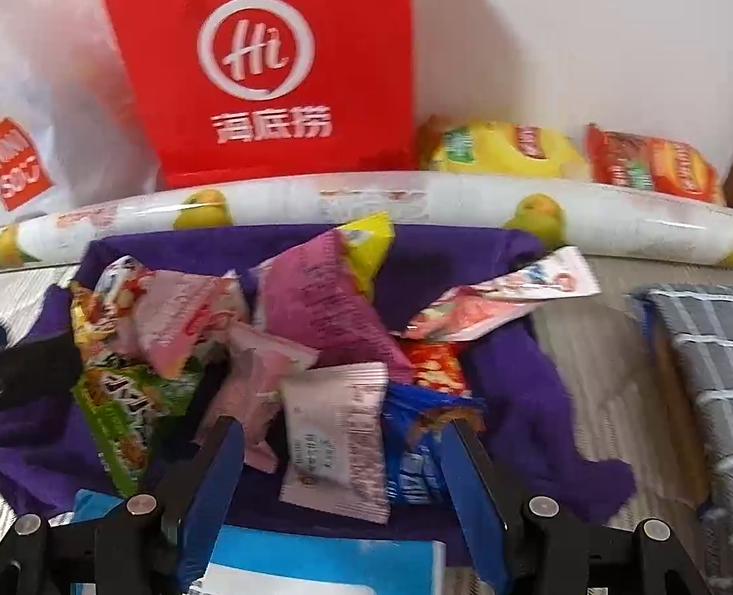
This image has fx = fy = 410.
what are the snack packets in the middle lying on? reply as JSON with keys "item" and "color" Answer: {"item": "cloth", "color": "purple"}
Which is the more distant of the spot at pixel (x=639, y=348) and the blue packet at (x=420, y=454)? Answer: spot at pixel (x=639, y=348)
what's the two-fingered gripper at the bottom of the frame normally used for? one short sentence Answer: It's used to grasp and pick up objects.
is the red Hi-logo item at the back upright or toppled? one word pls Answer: Upright
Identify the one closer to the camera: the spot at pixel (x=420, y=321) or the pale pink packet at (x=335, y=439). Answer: pale pink packet at (x=335, y=439)
